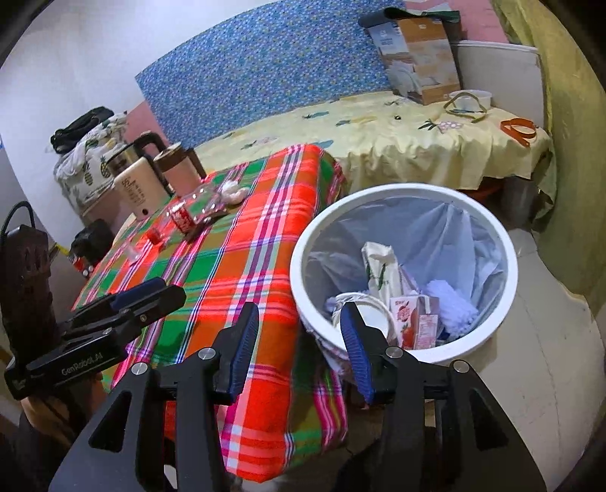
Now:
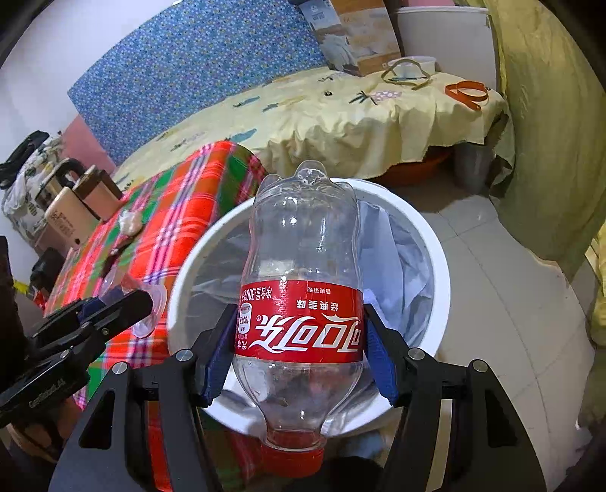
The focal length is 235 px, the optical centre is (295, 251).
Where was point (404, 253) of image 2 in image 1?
[479, 246]
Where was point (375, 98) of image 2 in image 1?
[441, 128]
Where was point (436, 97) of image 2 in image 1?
[492, 131]
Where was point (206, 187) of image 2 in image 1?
[307, 178]
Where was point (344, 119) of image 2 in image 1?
[415, 143]
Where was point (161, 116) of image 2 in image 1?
[229, 116]
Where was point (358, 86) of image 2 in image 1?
[424, 114]
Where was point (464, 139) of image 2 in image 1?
[514, 173]
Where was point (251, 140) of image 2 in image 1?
[330, 149]
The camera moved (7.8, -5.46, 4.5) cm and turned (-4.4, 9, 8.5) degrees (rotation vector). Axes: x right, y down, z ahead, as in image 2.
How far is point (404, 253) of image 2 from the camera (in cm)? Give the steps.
Same point in image 1: (479, 246)
Lens distortion: too large to triangulate
Estimated depth ≈ 20.0 cm
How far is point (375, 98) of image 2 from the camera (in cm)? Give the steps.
Same point in image 1: (441, 128)
Lens distortion: too large to triangulate
Estimated depth ≈ 53.8 cm
